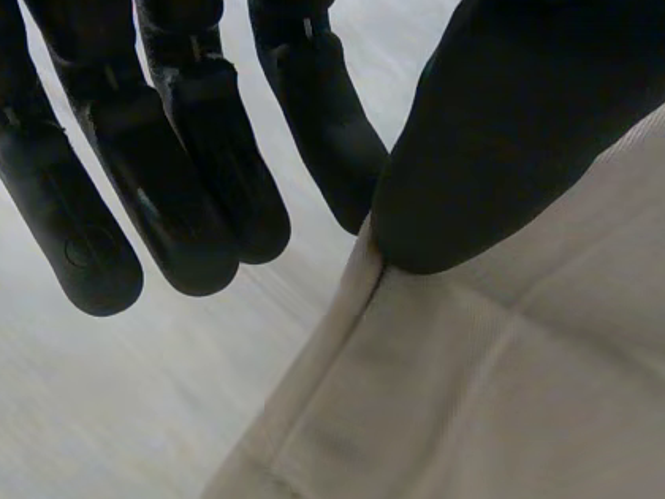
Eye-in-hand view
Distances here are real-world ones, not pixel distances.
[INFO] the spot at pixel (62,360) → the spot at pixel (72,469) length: 10.8 centimetres
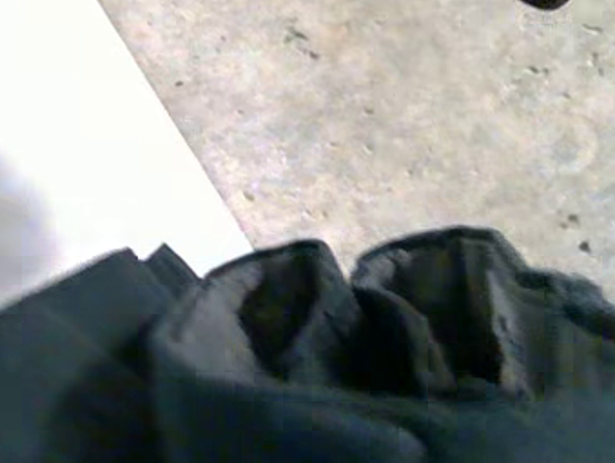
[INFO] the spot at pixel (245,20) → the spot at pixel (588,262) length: 29.7 centimetres
